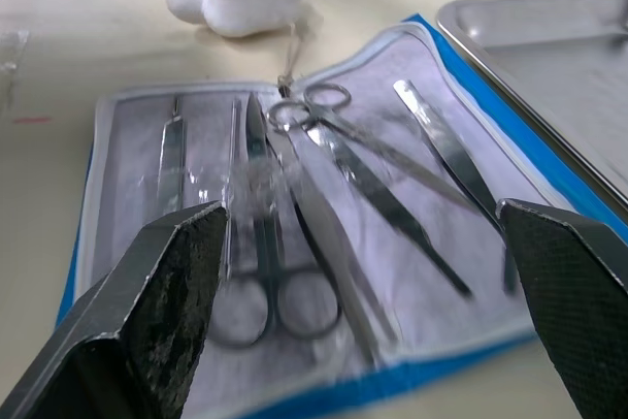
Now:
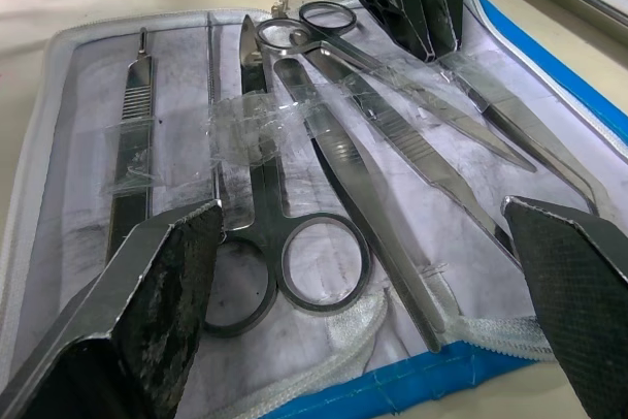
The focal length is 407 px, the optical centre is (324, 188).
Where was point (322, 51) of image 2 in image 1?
[318, 123]
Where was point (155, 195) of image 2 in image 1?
hidden
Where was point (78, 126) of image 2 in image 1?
[122, 173]
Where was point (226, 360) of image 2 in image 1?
[238, 365]
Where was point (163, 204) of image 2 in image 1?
hidden
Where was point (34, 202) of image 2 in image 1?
[90, 234]
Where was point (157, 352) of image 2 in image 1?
on the gripper
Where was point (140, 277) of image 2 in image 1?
on the gripper
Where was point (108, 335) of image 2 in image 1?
on the gripper
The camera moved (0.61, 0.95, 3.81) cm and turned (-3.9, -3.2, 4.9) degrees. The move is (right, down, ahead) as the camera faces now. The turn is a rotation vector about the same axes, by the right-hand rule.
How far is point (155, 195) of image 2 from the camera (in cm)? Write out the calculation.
Same point in image 1: hidden, so can't triangulate
Estimated depth ≈ 11.0 cm
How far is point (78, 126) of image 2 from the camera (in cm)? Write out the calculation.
Same point in image 1: (122, 173)
Lens distortion: small
With the camera's turn undone = (122, 173) rotated by (3.9, 3.2, -4.9) degrees = (147, 162)
Parallax in x = 147 - 78 = 69 px
Pixels from centre = 147 - 324 = -177 px
Depth = (focal length × move right - pixels from centre × move ahead) / parallax = (407 × 0.61 - (-177) × 3.81) / 69 = (248.27 - (-674.37)) / 69 = 922.64 / 69 = 13.4 cm
